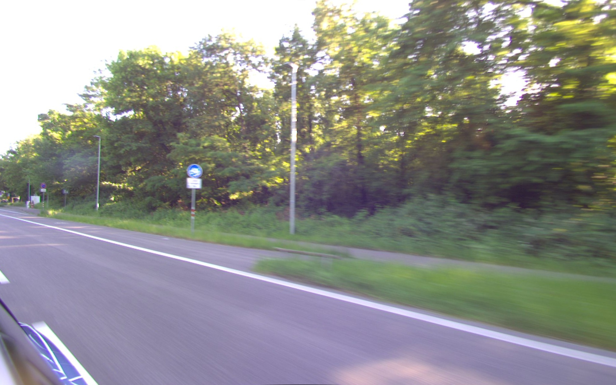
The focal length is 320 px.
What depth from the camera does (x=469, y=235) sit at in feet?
35.9

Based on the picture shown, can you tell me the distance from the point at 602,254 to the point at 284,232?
38.8 ft

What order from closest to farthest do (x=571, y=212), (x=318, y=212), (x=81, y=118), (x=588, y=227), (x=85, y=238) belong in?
(x=588, y=227), (x=571, y=212), (x=85, y=238), (x=318, y=212), (x=81, y=118)

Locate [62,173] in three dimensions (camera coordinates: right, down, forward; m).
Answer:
(-33.87, -2.48, 44.96)

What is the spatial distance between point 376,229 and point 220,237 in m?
6.52

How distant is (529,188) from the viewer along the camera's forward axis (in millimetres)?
13533

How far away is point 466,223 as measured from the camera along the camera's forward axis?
36.9 feet

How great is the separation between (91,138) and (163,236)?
1362 inches

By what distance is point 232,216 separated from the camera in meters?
21.5

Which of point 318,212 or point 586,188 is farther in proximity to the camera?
point 318,212

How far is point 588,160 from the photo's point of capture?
32.7 ft

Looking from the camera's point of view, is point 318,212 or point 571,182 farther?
point 318,212

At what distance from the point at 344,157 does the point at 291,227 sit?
198 inches

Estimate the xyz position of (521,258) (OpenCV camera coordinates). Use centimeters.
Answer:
(632, 187, 928)

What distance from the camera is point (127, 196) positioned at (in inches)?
1434

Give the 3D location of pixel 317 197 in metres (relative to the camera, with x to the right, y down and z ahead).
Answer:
(0.84, 0.37, 18.86)

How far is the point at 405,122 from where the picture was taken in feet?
39.7

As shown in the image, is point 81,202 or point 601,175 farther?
point 81,202

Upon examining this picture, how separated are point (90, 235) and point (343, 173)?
42.3 feet

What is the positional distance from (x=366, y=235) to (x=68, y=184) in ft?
145

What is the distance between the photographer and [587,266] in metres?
8.32

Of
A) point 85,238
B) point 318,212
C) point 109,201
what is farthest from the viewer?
point 109,201

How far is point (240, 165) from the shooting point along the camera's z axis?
23657 millimetres
